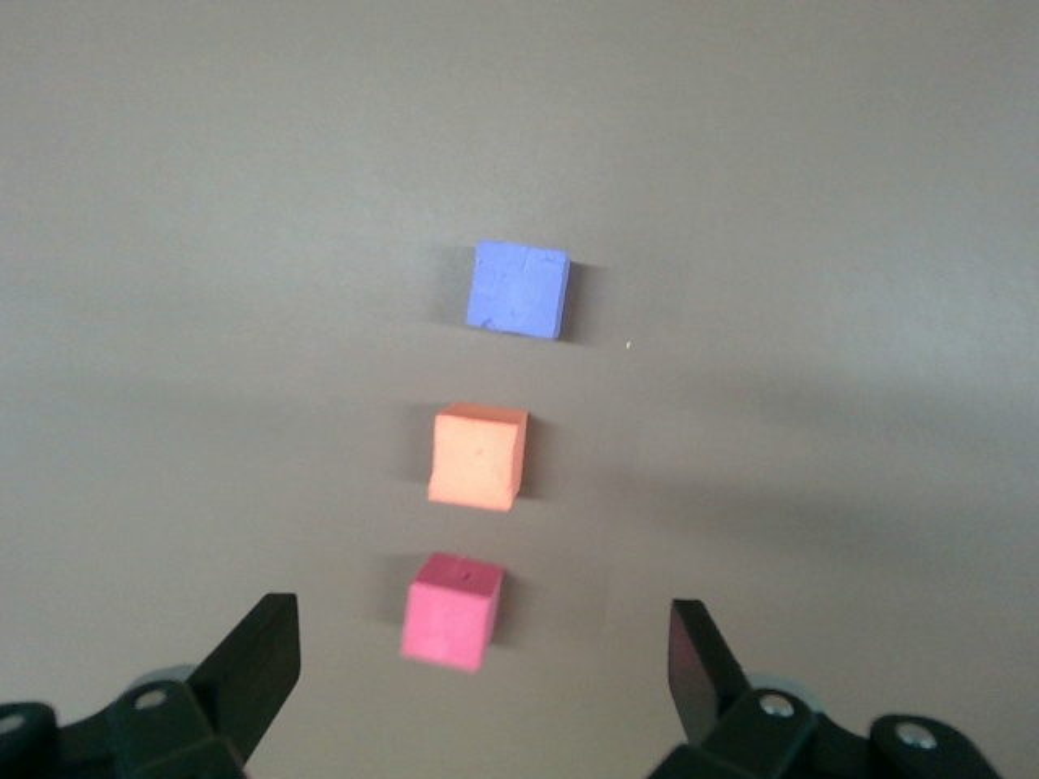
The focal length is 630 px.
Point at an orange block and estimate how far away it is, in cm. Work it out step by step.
Pixel: (481, 456)
Opposite edges: (471, 507), (483, 407)
Apparent size = √((483 − 471)² + (507 − 407)²) = 101 px
Actual size ≈ 7.3 cm
Distance = focal length × actual size ÷ apparent size = 630 × 7.3 ÷ 101 = 45.5 cm
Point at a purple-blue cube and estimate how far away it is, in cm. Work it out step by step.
Pixel: (521, 291)
Opposite edges: (472, 282), (565, 296)
Apparent size = √((565 − 472)² + (296 − 282)²) = 94 px
Actual size ≈ 6.4 cm
Distance = focal length × actual size ÷ apparent size = 630 × 6.4 ÷ 94 = 42.9 cm
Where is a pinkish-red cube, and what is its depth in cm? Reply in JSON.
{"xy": [452, 612], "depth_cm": 46.2}
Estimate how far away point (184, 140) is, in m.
0.497
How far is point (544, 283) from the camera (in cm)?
42.3
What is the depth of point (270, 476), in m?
0.528
